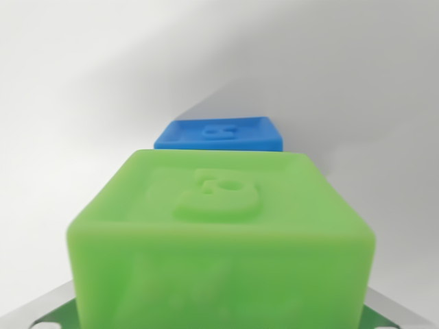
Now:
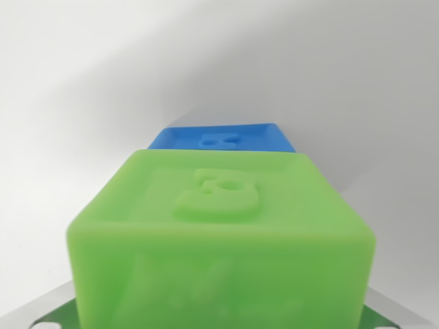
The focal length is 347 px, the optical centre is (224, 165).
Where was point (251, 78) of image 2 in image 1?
[247, 77]
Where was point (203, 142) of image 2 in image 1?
[205, 132]
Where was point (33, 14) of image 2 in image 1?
[60, 21]
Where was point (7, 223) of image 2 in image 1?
[34, 203]
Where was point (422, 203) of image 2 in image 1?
[396, 187]
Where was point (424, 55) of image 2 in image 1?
[396, 58]
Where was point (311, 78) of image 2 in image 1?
[299, 78]
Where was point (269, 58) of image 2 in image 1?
[262, 60]
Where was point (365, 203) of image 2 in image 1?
[346, 187]
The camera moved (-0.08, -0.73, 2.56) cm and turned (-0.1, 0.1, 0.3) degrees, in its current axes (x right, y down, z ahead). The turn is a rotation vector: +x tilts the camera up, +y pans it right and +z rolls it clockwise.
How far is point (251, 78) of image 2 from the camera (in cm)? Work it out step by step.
In image 1: (247, 77)
Lens distortion: small
With the camera's turn undone = (247, 77) rotated by (0.1, -0.1, -0.3) degrees = (246, 76)
Parallax in x = 246 - 251 = -5 px, too small to triangulate
Estimated depth ≈ 15.8 cm
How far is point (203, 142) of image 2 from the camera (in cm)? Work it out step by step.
In image 1: (205, 132)
Lens distortion: small
With the camera's turn undone = (205, 132) rotated by (0.1, -0.1, -0.3) degrees = (204, 131)
Parallax in y = 131 - 142 = -11 px
Pixels from centre = 131 - 165 = -34 px
Depth = (focal length * move down - pixels from centre * move ahead) / parallax = (347 * (-0.73) - (-34) * 2.56) / (-11) = (-253.31 - (-87.04)) / (-11) = -166.27 / (-11) = 15.1 cm
